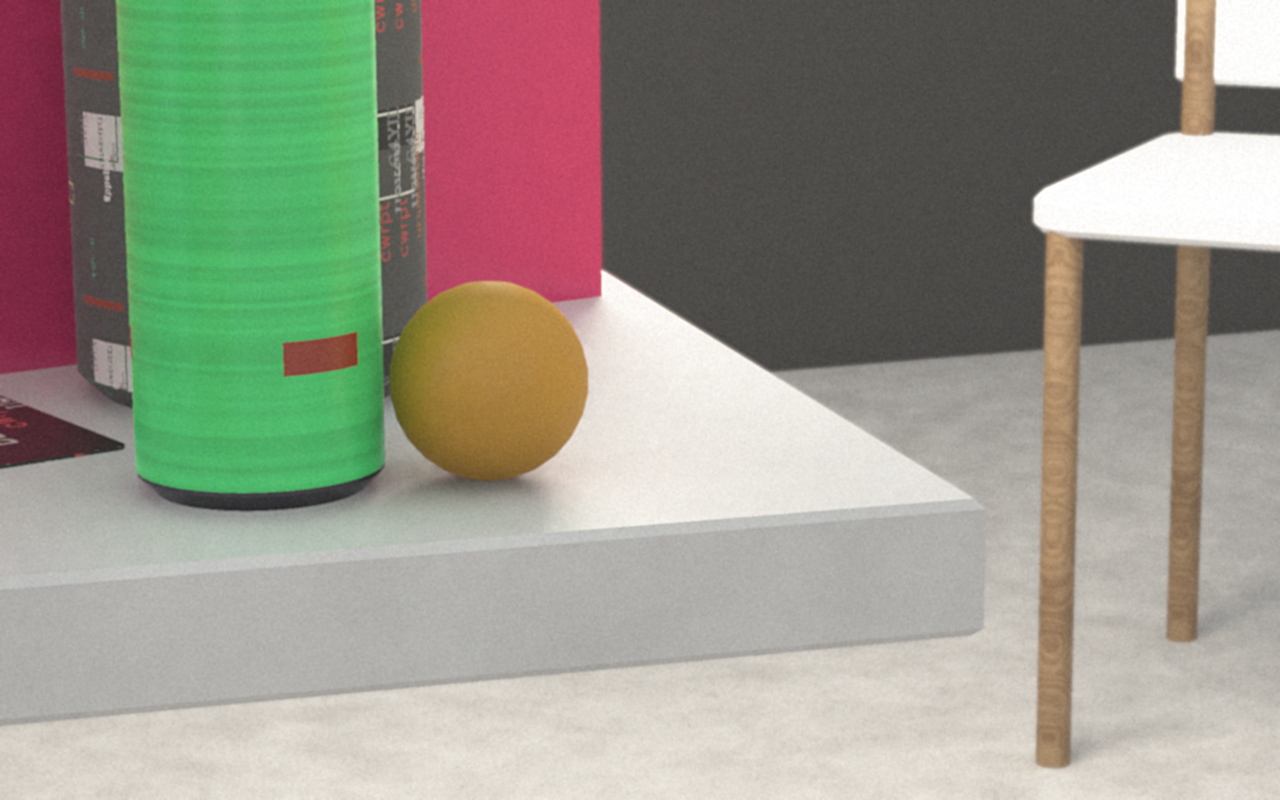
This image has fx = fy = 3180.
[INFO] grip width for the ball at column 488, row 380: 4.2 centimetres
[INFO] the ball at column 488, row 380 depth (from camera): 66.2 centimetres
